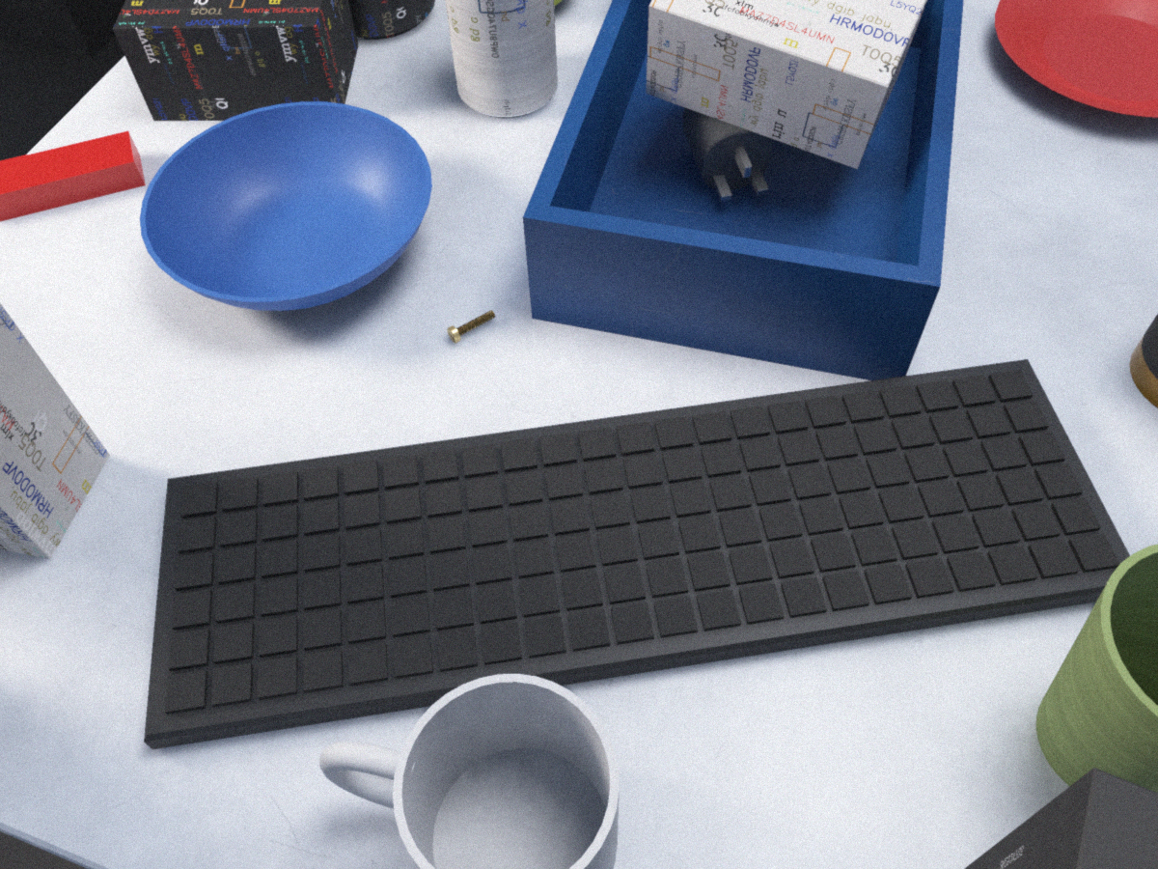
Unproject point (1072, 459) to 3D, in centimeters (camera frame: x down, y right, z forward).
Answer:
(1.2, 23.5, 48.7)

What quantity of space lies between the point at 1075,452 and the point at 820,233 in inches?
7.42

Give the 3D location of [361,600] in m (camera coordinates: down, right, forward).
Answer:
(0.073, -0.096, 0.451)

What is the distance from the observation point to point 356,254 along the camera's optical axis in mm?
589

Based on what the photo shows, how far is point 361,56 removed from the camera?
27.68 inches

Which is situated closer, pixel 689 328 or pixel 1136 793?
pixel 1136 793

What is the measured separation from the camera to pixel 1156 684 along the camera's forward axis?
0.420 m

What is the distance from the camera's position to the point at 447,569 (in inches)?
18.02

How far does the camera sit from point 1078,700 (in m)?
0.375

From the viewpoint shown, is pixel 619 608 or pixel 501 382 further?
pixel 501 382

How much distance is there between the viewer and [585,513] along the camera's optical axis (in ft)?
1.551

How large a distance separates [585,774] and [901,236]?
344 mm

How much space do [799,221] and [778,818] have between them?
0.339 meters

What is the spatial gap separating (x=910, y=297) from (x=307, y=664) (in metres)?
0.318

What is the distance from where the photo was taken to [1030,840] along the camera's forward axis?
0.295 metres

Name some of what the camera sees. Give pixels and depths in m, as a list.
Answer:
- bolt (469, 326): 0.553 m
- box (236, 54): 0.625 m

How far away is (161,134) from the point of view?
0.661 m

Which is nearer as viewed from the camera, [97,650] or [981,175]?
[97,650]
